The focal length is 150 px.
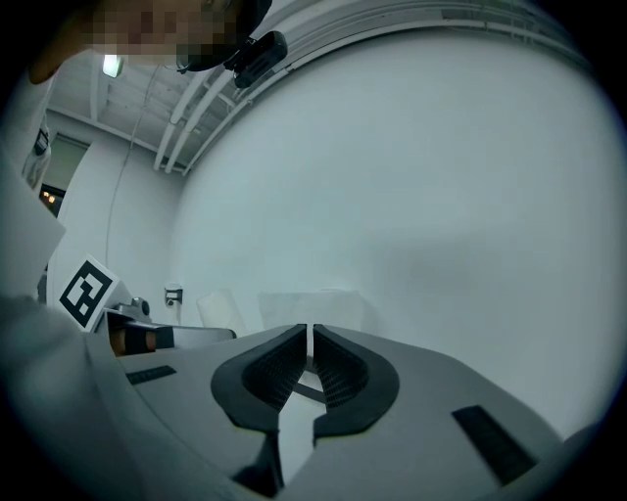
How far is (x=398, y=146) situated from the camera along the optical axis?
25.0cm

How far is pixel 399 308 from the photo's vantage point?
0.680ft

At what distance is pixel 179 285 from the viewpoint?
78.7 centimetres

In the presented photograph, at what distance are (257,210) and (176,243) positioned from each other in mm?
1237

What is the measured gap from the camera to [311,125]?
1.333ft

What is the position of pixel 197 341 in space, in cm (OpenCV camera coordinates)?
(-11.0, 8.7, 10.6)

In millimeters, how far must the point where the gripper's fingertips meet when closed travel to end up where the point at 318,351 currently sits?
26

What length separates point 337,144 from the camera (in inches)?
13.12

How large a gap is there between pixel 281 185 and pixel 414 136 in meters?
0.359

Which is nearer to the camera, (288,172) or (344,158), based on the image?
(344,158)

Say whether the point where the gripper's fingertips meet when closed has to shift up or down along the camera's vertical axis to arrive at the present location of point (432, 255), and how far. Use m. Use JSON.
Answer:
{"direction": "up", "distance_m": 0.043}

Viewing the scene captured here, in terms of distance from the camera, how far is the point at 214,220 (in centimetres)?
62.1

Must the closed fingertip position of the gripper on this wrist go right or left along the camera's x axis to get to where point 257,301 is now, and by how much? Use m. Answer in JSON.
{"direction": "left", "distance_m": 0.143}

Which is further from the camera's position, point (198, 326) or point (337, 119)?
point (198, 326)

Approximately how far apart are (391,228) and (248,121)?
1136mm

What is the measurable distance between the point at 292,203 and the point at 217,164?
88.5 centimetres

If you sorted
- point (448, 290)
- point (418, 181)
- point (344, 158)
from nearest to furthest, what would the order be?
point (448, 290) < point (418, 181) < point (344, 158)

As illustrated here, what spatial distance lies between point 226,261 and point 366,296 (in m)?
0.472

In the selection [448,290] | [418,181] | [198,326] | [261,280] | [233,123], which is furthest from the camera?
[233,123]

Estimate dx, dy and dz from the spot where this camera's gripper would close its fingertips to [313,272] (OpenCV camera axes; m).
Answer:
(0.006, -0.006, 0.194)

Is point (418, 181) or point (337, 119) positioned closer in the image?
point (418, 181)

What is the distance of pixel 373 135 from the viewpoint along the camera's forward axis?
0.932 ft

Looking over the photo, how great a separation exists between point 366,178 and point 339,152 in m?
0.117

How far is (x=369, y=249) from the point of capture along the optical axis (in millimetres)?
250

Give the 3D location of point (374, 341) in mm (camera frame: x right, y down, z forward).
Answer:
(35, 52, 73)

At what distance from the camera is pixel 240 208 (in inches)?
19.78

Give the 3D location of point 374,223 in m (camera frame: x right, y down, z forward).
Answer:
(0.111, -0.047, 0.253)
